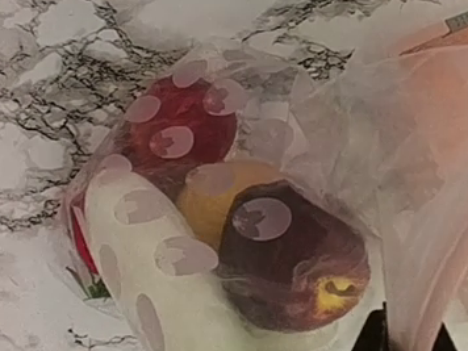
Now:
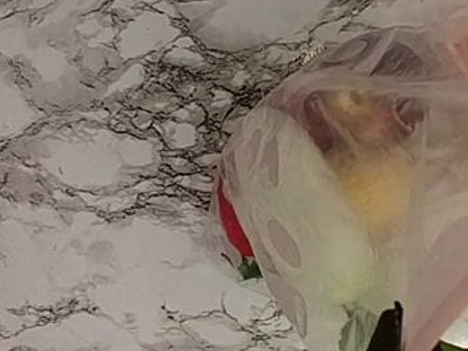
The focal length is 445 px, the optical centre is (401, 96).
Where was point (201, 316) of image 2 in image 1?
[113, 341]
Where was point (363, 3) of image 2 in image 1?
[301, 15]
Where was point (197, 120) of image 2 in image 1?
[116, 123]
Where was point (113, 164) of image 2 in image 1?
[20, 165]
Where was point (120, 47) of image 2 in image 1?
[37, 32]
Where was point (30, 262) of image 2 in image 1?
out of view
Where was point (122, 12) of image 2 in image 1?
out of view
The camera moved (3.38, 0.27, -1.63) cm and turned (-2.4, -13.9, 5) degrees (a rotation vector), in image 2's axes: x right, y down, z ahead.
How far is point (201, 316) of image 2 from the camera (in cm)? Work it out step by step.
In image 1: (113, 341)
Lens distortion: too large to triangulate
Depth ≈ 30.7 cm
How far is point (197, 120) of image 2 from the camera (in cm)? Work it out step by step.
In image 1: (116, 123)
Lens distortion: too large to triangulate
Depth ≈ 34.3 cm
